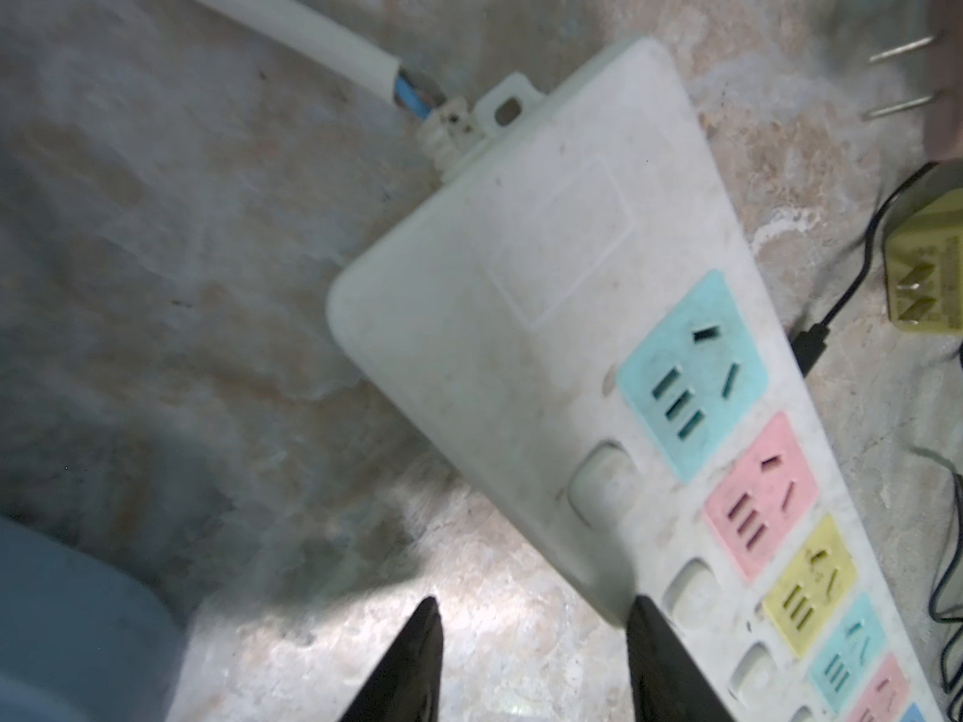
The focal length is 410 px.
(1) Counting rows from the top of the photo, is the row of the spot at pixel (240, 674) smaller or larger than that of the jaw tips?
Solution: larger
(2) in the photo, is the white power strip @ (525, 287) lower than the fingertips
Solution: no
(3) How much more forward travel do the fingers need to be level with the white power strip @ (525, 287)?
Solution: 1.1 centimetres
